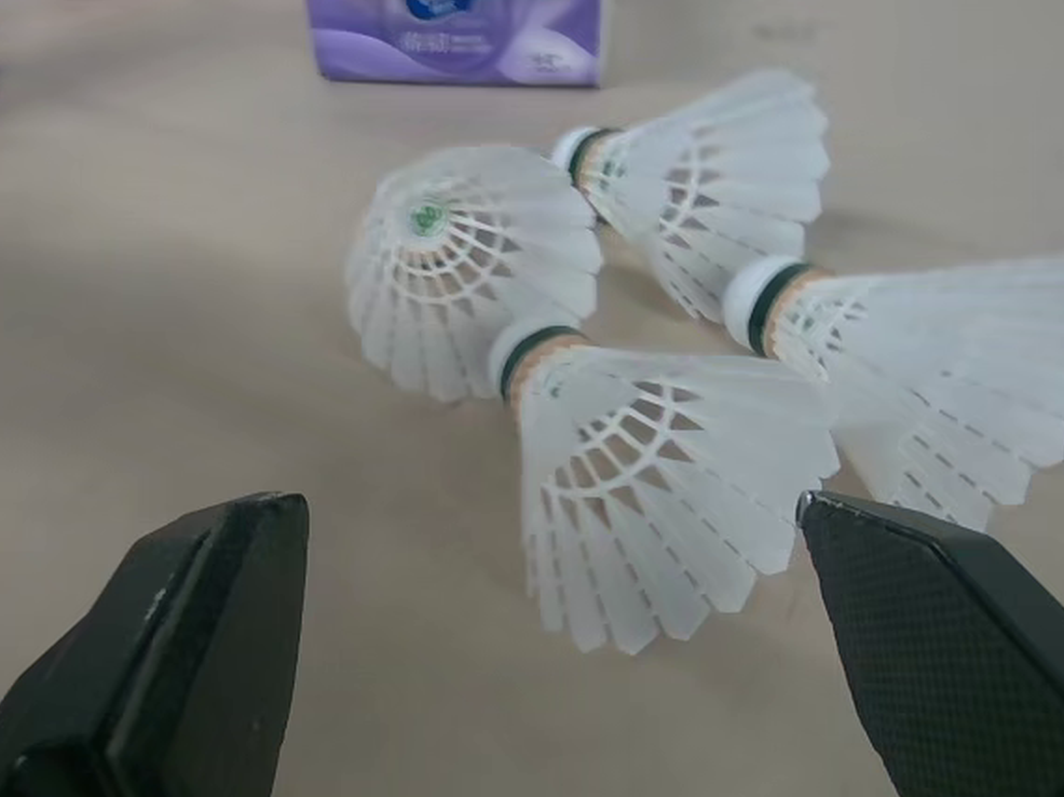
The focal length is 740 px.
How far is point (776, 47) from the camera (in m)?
0.323
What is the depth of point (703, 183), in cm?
21.5
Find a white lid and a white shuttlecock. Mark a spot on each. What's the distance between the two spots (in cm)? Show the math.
White lid: pixel (748, 285), depth ~ 18.6 cm
White shuttlecock: pixel (477, 239), depth ~ 18.9 cm
Gap across the image ~ 7.0 cm
Depth gap = 18.9 - 18.6 = 0.3 cm
Distance = sqrt(gap across the image**2 + depth gap**2) = sqrt(7.0**2 + 0.3**2) = 7.0 cm
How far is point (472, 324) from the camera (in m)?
0.189
